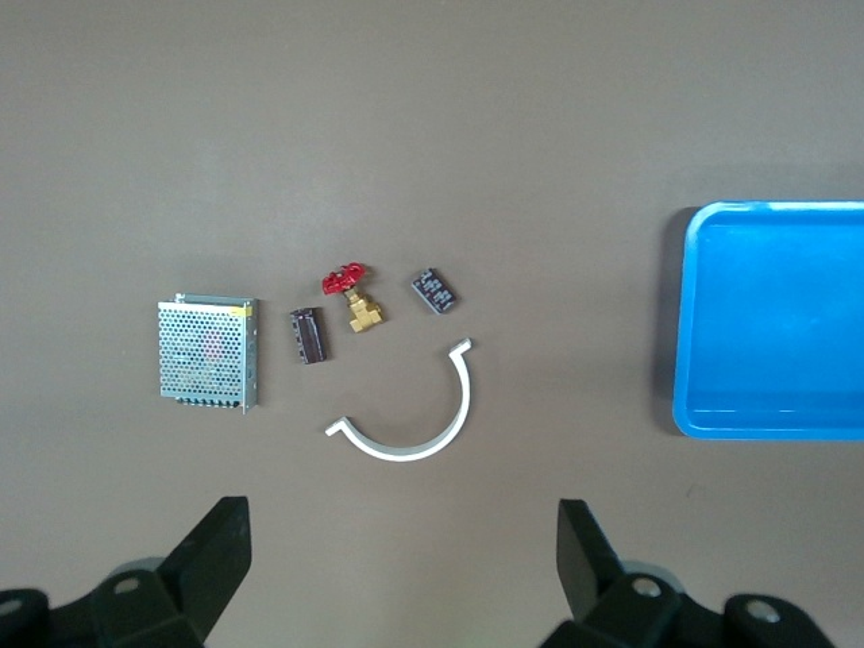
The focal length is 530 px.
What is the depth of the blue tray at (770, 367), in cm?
58.4
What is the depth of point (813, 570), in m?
0.643
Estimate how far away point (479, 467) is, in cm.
63.8
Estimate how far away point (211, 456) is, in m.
0.649
